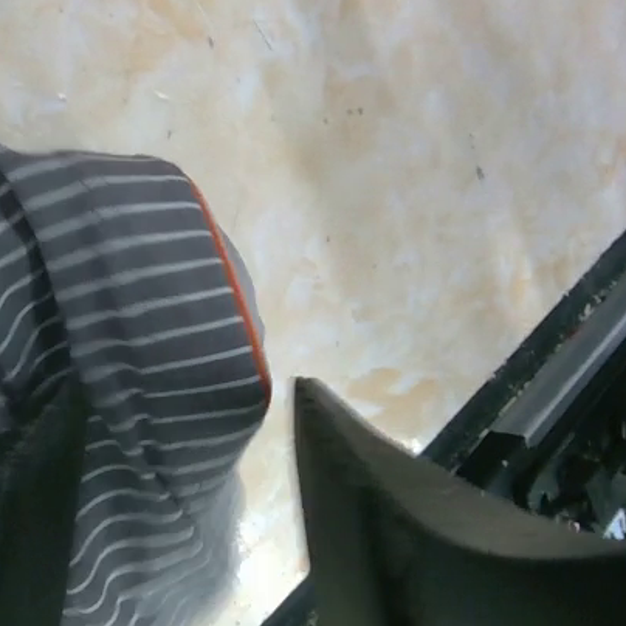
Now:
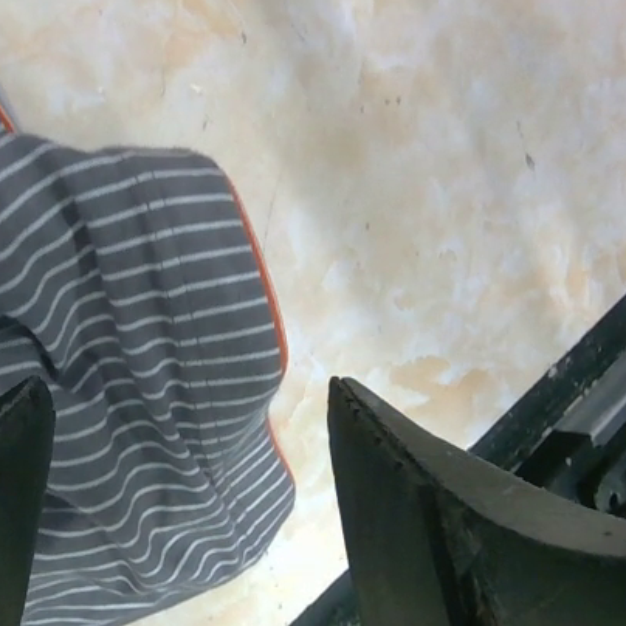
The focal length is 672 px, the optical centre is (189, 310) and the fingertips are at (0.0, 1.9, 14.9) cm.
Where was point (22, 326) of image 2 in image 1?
out of view
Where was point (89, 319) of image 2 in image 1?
[51, 348]
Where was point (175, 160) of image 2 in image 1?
[134, 165]
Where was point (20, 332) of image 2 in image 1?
out of view
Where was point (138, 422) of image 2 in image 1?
[109, 466]
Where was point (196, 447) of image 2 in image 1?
[173, 493]
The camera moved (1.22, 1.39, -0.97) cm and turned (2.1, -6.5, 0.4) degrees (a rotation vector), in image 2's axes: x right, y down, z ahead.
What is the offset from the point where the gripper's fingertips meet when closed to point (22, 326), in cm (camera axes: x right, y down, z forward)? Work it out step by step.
In image 1: out of view, so can't triangulate
Depth ≈ 16.0 cm
Right of the camera = (x − centre x) × depth / focal length = (22 − 189) × 16.0 / 672 = -4.0 cm
Down from the camera = (y − centre y) × depth / focal length = (326 − 310) × 16.0 / 672 = 0.4 cm
From the fingertips = (right, down, depth) − fingertips = (-4.0, 0.4, 16.0) − (0.0, 1.9, 14.9) = (-4.0, -1.5, 1.1) cm
Between the fingers? no
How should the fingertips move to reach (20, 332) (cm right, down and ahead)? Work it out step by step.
In image 1: out of view, so can't triangulate
Depth ≈ 16.2 cm
Right of the camera = (x − centre x) × depth / focal length = (20 − 189) × 16.2 / 672 = -4.1 cm
Down from the camera = (y − centre y) × depth / focal length = (332 − 310) × 16.2 / 672 = 0.5 cm
From the fingertips = (right, down, depth) − fingertips = (-4.1, 0.5, 16.2) − (0.0, 1.9, 14.9) = (-4.1, -1.4, 1.3) cm
Between the fingers? no
